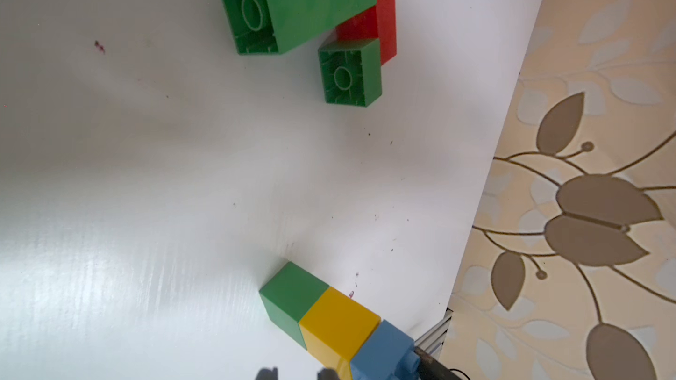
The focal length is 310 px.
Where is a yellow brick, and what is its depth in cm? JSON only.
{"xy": [338, 322], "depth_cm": 18.0}
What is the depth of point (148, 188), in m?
0.138
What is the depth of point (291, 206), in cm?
20.9
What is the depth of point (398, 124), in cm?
28.5
